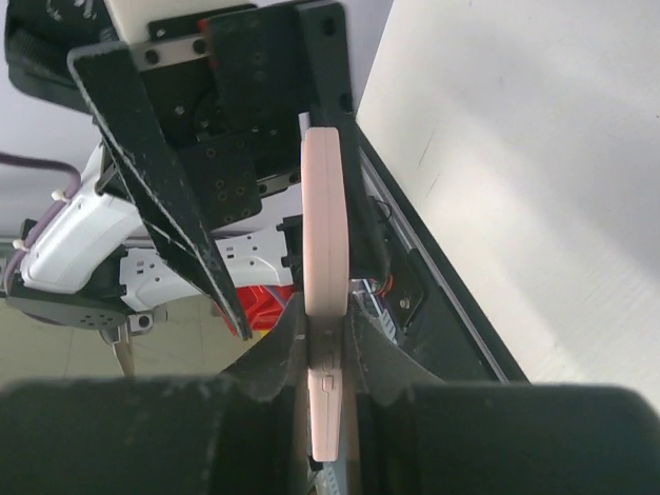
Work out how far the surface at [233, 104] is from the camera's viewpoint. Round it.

Approximately 18 cm

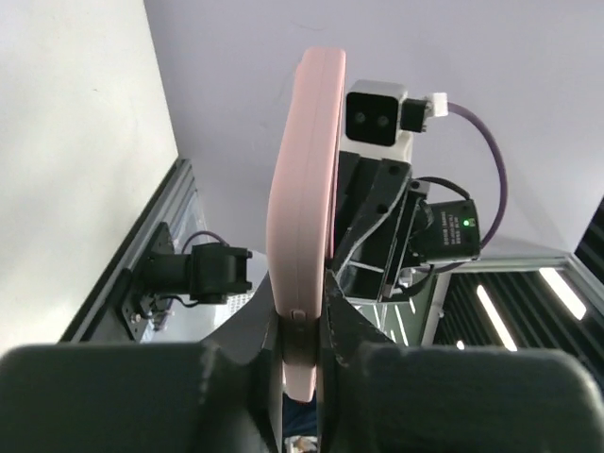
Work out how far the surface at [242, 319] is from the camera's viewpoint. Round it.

Approximately 9 cm

